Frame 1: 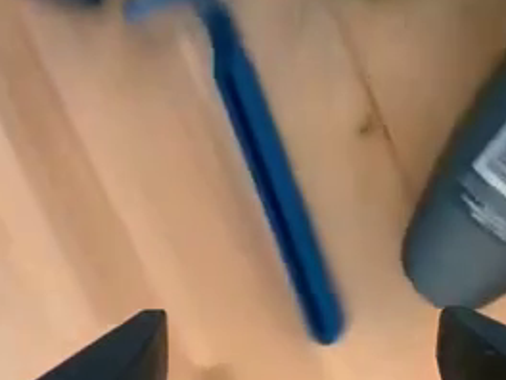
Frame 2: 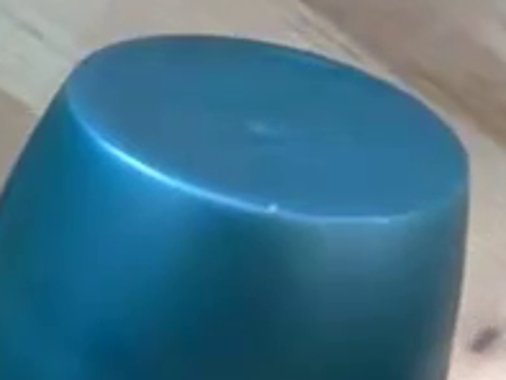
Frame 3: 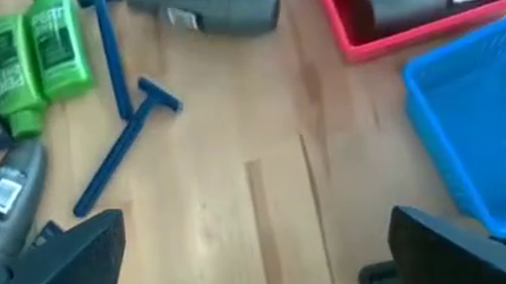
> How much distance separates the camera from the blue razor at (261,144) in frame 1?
7.1 inches
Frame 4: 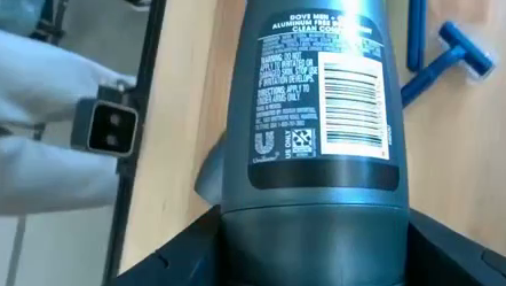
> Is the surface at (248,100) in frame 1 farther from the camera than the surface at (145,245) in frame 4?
no
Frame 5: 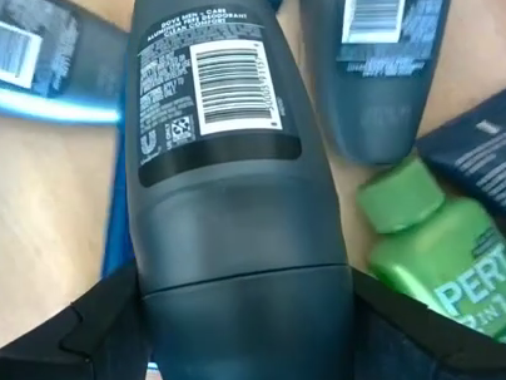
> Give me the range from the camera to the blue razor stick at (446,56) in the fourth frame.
8.4 inches
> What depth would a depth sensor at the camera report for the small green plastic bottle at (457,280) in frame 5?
4.9 inches
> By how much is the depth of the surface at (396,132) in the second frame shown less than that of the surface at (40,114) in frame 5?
1.5 inches
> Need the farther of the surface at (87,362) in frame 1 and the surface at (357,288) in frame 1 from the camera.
the surface at (357,288) in frame 1
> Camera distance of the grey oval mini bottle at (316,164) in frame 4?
2.9 inches
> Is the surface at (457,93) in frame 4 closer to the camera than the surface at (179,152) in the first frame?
no
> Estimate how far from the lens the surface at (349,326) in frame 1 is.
7.2 inches
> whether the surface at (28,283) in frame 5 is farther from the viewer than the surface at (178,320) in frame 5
yes
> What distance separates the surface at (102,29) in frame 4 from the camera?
78.6 inches
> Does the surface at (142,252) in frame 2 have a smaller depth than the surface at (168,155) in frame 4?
yes
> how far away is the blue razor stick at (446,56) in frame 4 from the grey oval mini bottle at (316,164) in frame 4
7.1 inches
